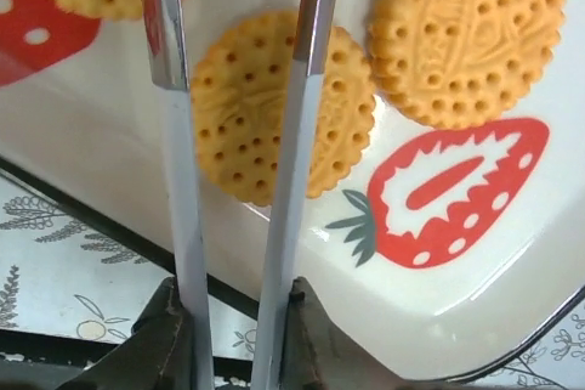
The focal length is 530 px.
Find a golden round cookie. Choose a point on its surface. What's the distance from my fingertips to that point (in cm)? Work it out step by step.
Where the fingertips would meet: at (241, 290), depth ≈ 14.9 cm
Golden round cookie: at (469, 4), depth ≈ 12.3 cm
Forward = object depth - fingertip depth = 12.3 - 14.9 = -2.6 cm
Right of the fingertips ≈ 5.4 cm
Down from the fingertips ≈ -7.0 cm
Total distance = √(forward² + right² + down²) = √((-2.6)² + 5.4² + (-7.0)²) = 9.2 cm
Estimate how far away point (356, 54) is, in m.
0.124
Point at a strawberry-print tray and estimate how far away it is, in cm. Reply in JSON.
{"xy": [472, 220], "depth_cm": 16.5}
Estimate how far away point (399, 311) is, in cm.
17.6
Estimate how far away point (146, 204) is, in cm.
14.2
